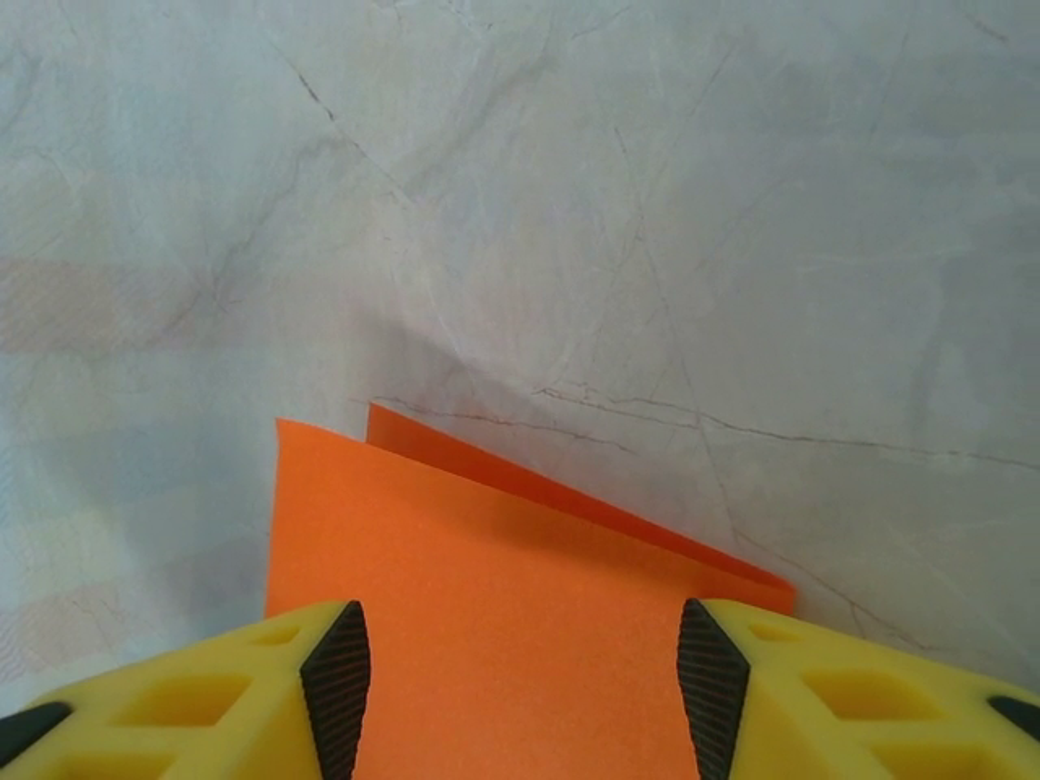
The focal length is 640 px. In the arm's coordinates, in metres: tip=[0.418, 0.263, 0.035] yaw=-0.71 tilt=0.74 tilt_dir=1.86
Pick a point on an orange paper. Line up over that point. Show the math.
Orange paper: at (522, 618)
Spot straight below the gripper: (595, 589)
Gap right in the image ≈ -0.016 m
Gap up in the image ≈ -0.010 m
Image right, in the arm's axes = (cos(yaw), sin(yaw)) = (cos(-0.71), sin(-0.71)) = (0.758, -0.652)
Image up, in the arm's axes = (-sin(yaw), cos(yaw)) = (0.652, 0.758)
Move = gap right * image right + gap up * image up = -0.016 * (0.758, -0.652) + (-0.010) * (0.652, 0.758) = (-0.019, 0.003) m
New position = tip + move = (0.418, 0.263) + (-0.019, 0.003) = (0.399, 0.266) m
Length of the move = sqrt((-0.019)^2 + 0.003^2) = 0.019 m
Lined up already (within 0.02 m)? 0.019 < 0.02, so yes
